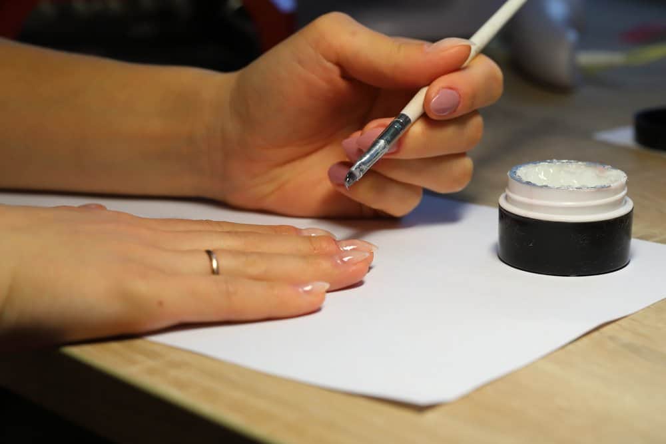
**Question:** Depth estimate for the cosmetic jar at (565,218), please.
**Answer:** 40.8 centimeters.

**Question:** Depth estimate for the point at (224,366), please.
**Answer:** 35.9 centimeters.

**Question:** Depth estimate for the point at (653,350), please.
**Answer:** 36.5 centimeters.

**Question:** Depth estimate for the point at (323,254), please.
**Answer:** 41.5 centimeters.

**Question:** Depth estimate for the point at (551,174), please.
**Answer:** 43.2 centimeters.

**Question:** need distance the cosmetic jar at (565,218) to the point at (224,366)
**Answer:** 12.6 centimeters.

